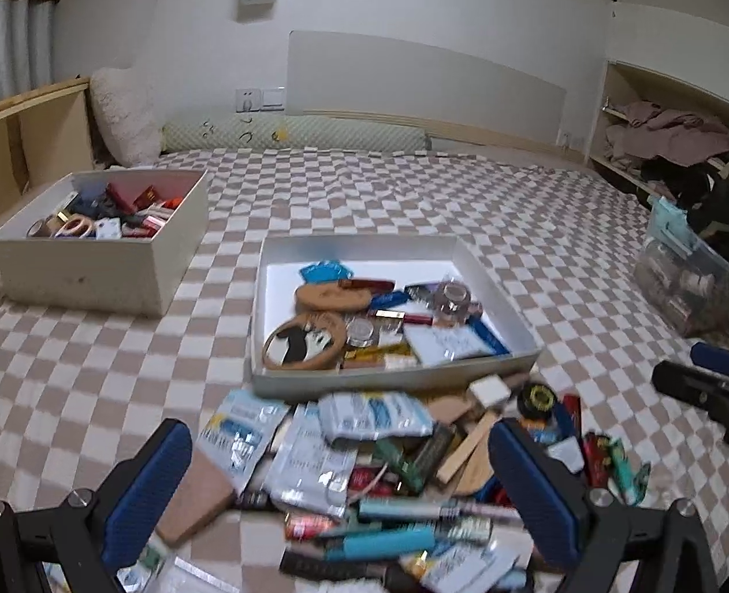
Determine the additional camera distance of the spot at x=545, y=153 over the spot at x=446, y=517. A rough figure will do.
45in.
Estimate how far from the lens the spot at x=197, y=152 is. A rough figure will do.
37in.
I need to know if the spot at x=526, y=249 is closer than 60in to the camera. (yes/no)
Yes.
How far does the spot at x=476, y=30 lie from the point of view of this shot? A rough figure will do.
40in.
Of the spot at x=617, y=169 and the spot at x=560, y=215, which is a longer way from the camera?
The spot at x=617, y=169.
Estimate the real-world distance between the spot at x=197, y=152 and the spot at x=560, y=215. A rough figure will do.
42in.
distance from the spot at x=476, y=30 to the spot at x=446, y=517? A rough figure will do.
57in.
